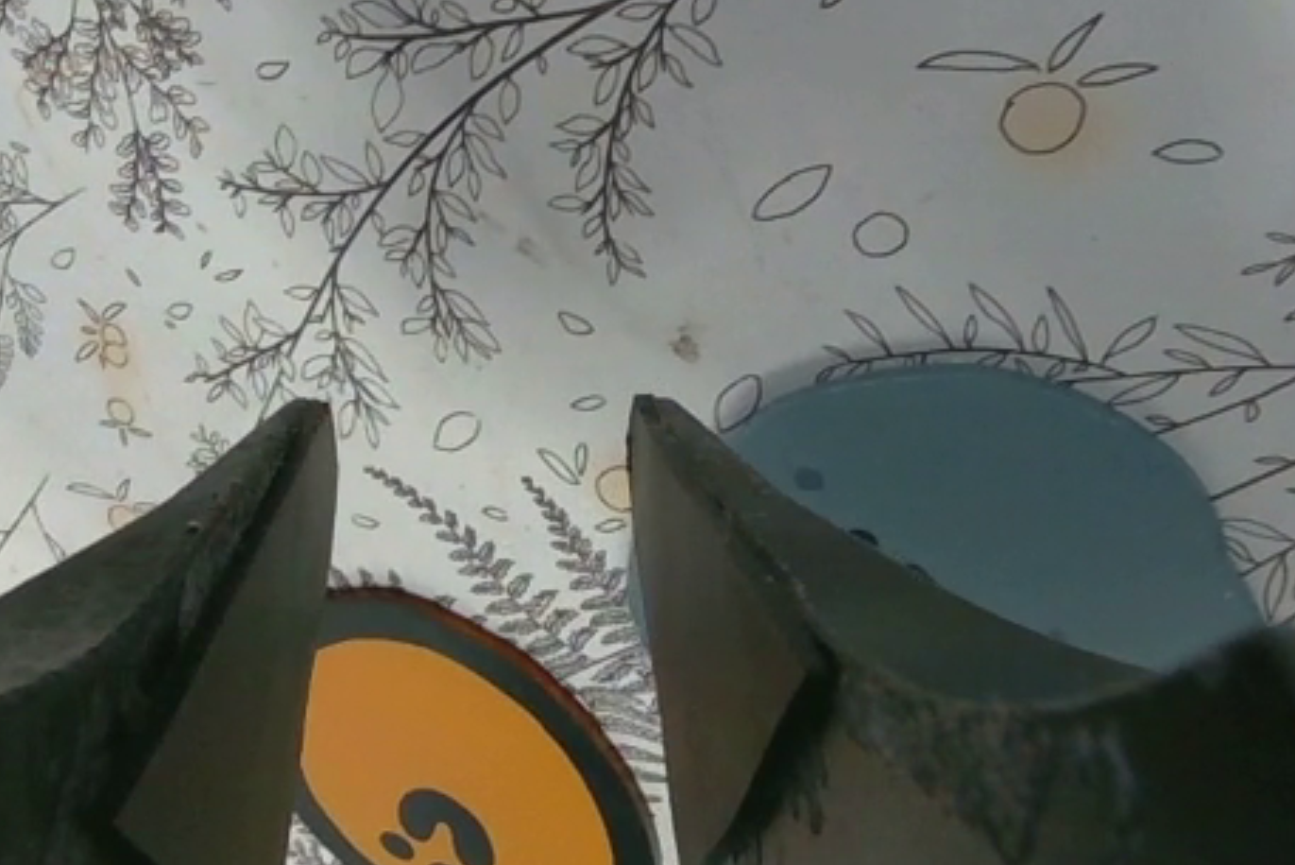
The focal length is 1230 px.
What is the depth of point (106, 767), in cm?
6.5
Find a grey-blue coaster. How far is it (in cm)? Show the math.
Pixel: (981, 469)
Edges: (808, 388), (1257, 613)
Size in pixels = √((1257 - 808)² + (613 - 388)²) = 502 px
Actual size ≈ 5.9 cm
Distance from the camera = focal length · actual size / size in pixels = 1230 · 5.9 / 502 = 14.5 cm
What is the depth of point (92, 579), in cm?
9.0
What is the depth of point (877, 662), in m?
0.07
